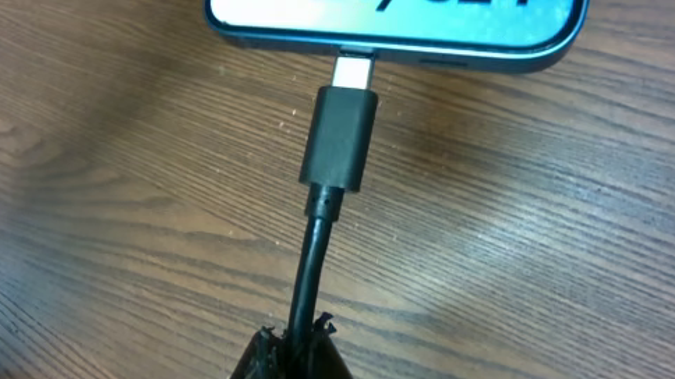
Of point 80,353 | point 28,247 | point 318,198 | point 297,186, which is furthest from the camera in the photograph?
point 28,247

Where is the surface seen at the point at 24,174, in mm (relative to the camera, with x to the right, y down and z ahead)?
(-251, -12, 343)

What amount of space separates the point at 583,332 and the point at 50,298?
0.333m

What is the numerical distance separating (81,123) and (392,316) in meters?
0.273

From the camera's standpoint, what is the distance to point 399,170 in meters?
0.253

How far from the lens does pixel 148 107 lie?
317mm

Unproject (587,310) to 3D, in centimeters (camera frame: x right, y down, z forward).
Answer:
(11.4, 5.5, 21.5)

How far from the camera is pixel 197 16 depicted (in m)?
0.321

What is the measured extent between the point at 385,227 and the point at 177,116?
0.542 feet

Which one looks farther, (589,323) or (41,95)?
(41,95)

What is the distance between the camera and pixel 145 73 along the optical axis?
325 millimetres

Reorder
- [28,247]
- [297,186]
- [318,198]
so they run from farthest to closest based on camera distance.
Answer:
[28,247], [297,186], [318,198]

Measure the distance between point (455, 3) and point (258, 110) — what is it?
217 mm

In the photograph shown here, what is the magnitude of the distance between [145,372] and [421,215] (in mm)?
197

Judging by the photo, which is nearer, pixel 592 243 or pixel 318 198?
pixel 318 198

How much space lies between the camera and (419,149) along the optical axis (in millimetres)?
253

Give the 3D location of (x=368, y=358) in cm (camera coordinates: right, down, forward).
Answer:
(1.6, 8.8, 23.8)

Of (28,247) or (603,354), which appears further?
(28,247)

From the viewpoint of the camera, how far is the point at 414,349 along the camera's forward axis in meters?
0.232

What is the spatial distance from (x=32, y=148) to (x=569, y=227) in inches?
14.99

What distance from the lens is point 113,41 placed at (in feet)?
1.123

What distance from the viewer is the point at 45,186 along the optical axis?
1.095 feet

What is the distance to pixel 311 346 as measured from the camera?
8.1 centimetres
